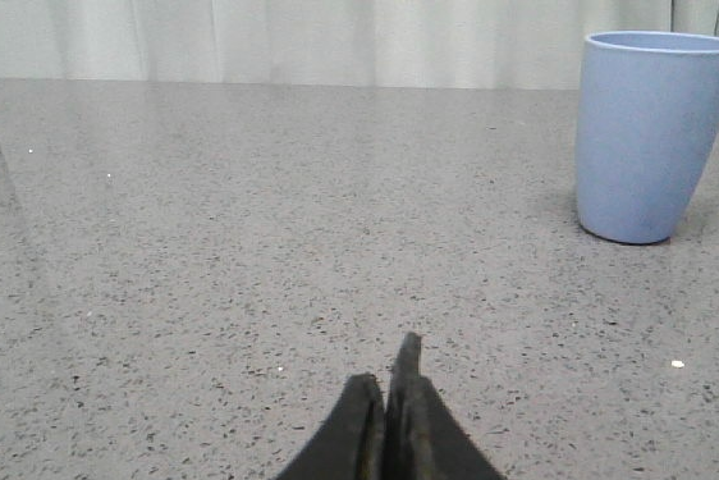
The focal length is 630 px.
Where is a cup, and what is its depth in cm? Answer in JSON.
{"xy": [656, 88], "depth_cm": 30.9}
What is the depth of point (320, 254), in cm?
34.4
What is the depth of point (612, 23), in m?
0.72
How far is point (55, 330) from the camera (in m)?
0.27
